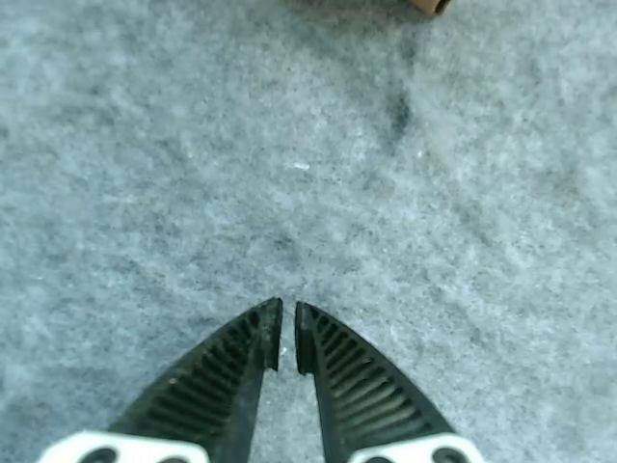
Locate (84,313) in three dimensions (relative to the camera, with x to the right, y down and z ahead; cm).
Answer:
(-6.7, 2.3, 12.4)

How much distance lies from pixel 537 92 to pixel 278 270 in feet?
0.355

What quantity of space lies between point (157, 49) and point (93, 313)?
0.265 feet

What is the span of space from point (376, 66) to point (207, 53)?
54 mm

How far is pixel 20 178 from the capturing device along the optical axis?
4.90 inches

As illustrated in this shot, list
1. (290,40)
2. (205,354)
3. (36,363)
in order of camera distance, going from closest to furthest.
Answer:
(205,354) → (36,363) → (290,40)

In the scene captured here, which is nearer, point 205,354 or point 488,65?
point 205,354

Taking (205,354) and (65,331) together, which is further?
(65,331)

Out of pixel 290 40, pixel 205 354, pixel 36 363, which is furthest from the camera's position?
pixel 290 40

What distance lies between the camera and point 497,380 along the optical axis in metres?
0.140

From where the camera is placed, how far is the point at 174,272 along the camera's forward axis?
12.8 cm

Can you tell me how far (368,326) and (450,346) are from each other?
0.090 ft

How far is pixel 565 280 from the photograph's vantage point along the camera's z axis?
146 mm

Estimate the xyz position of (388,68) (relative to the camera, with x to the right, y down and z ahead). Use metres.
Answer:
(0.023, -0.054, 0.144)

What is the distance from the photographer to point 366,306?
0.135 metres

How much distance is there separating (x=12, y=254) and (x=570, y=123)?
181 mm

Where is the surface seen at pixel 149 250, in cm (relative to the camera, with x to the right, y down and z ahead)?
(-5.0, 0.5, 12.8)

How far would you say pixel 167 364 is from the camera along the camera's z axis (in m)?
0.126

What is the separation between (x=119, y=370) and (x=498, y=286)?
0.389 feet

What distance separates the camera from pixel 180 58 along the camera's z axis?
135 millimetres

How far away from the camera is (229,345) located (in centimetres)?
10.2

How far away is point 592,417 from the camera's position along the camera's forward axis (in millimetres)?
143

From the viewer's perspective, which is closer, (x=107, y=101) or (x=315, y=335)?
(x=315, y=335)
